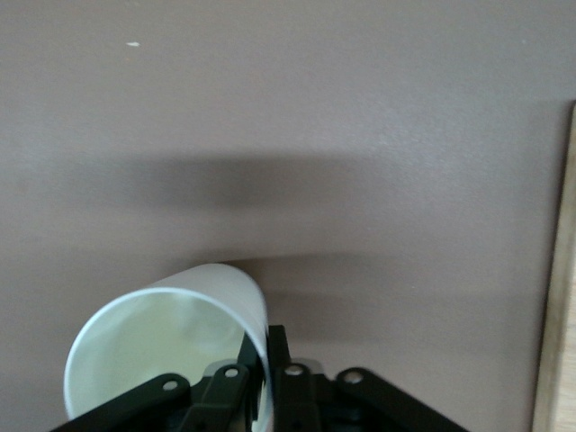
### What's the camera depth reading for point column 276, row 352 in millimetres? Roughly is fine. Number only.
133

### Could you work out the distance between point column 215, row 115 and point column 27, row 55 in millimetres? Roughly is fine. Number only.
113

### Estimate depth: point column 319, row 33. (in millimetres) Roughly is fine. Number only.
178

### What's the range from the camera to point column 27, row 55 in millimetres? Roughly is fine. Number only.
194

